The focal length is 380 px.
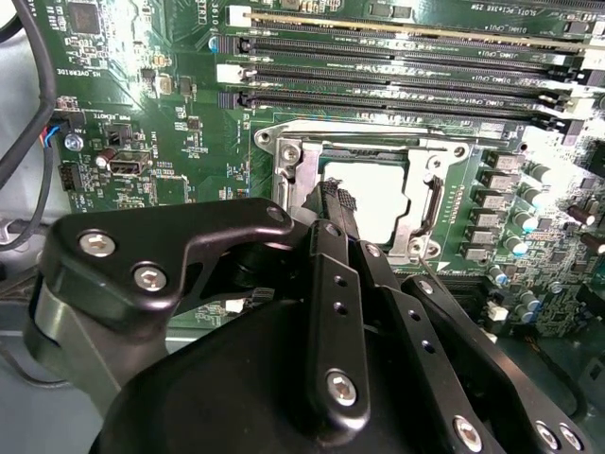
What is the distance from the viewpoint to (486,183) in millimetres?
186

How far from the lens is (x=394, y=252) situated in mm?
197

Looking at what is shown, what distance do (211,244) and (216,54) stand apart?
99mm

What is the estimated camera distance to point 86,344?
69mm

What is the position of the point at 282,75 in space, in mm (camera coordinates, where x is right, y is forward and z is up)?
(-8, 160, 64)

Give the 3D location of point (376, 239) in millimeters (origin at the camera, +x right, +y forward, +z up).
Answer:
(39, 193, -8)

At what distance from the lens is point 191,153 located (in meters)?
0.177

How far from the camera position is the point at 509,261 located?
21.3 centimetres

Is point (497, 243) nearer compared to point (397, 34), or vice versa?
point (397, 34)

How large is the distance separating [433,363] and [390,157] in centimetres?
11.6

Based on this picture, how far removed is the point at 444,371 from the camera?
7.9 centimetres

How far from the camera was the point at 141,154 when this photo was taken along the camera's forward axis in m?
0.175

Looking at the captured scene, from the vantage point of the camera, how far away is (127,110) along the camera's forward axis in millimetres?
166

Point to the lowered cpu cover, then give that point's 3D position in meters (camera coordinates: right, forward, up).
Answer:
[359,142], at (0.027, 0.174, 0.038)

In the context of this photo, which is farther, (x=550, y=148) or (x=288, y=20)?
(x=550, y=148)

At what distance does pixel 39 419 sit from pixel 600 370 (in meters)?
0.285

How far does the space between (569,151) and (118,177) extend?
0.222 metres
